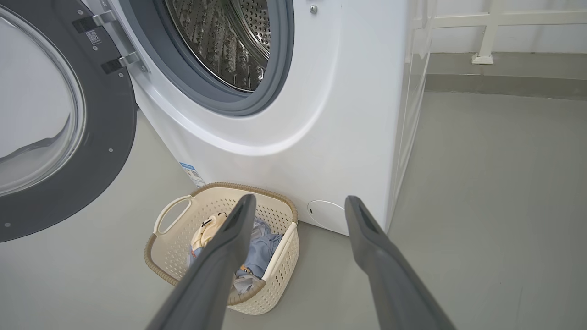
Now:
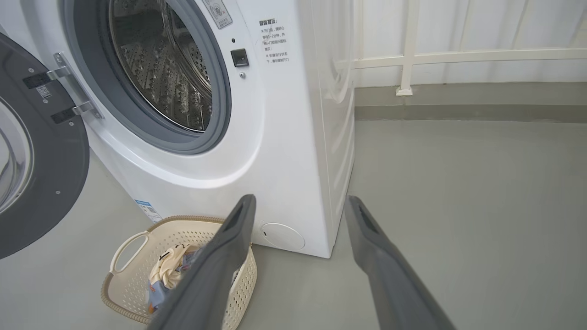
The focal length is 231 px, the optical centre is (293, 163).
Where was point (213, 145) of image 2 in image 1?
[264, 106]
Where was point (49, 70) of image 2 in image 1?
[94, 15]
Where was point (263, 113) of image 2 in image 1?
[333, 63]
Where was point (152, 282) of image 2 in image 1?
[193, 248]
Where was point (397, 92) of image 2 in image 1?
[473, 60]
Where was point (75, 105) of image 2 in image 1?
[121, 56]
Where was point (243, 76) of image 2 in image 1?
[314, 11]
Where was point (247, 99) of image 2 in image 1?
[313, 45]
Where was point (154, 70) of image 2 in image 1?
[202, 23]
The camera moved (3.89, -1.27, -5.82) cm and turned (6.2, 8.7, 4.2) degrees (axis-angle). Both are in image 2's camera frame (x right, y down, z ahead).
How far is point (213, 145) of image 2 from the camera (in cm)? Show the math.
In image 1: (264, 106)
Lens distortion: small
Without the rotation = (264, 106) rotated by (-6.2, -8.7, -4.2) degrees = (225, 134)
Parallax in x = 225 - 213 = 12 px
Pixels from centre = 225 - 293 = -68 px
Depth = (focal length × move right - pixels from centre × move ahead) / parallax = (231 × 3.89 - (-68) × (-5.82)) / 12 = (898.59 - 395.76) / 12 = 502.83 / 12 = 41.9 cm
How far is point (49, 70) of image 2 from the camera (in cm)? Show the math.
In image 1: (94, 15)
Lens distortion: too large to triangulate
Estimated depth ≈ 38.9 cm
